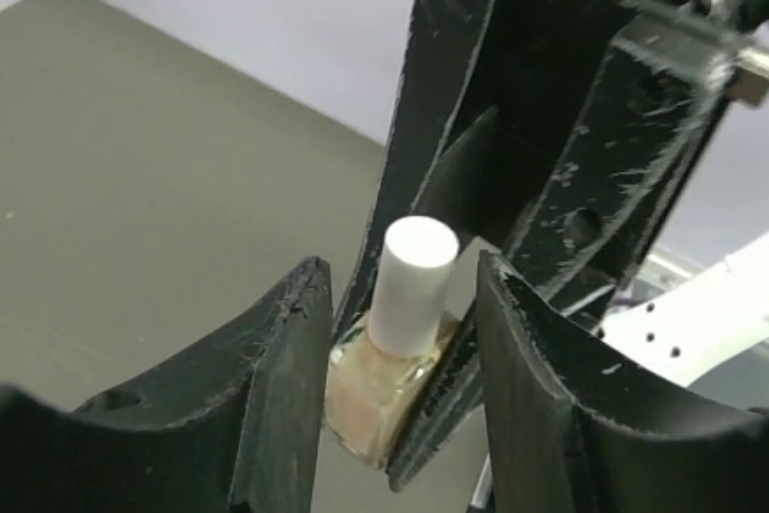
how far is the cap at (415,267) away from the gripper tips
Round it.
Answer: 1 centimeter
